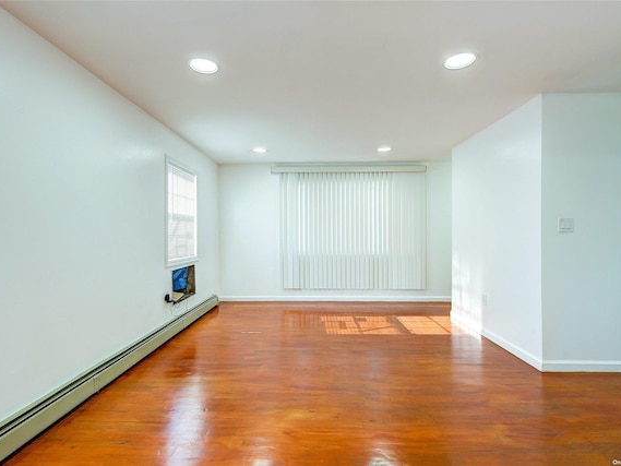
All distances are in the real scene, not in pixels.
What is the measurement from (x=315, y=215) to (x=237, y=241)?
1457mm

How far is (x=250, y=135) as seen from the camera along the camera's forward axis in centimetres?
359

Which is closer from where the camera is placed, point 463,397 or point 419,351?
point 463,397

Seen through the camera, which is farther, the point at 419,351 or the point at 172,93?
the point at 419,351

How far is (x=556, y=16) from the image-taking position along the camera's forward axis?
163 centimetres

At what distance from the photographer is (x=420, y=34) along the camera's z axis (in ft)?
5.69

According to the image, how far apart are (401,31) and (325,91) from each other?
819mm

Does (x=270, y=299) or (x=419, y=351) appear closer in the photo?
(x=419, y=351)

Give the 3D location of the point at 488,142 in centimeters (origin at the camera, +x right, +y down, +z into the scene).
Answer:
(197, -100, 334)

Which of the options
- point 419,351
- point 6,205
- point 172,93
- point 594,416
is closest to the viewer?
point 6,205

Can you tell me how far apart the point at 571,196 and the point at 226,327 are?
12.4ft

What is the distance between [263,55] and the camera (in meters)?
1.92

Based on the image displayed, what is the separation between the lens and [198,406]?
2.00 m

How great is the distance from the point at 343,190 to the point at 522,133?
2680 millimetres

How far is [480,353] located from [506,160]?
1921 mm

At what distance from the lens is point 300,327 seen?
3712mm

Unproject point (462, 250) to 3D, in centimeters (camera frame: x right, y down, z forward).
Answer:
(198, 23, 392)

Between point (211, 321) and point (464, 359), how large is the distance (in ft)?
9.96

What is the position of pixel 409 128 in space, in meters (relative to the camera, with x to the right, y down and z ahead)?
(1.12, -1.18, 3.38)

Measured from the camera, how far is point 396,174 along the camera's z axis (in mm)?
5065

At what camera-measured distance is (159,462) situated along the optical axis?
1.51 meters

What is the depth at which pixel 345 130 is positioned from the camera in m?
3.41

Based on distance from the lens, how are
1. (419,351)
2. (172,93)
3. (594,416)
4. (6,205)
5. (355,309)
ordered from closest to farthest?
(6,205), (594,416), (172,93), (419,351), (355,309)
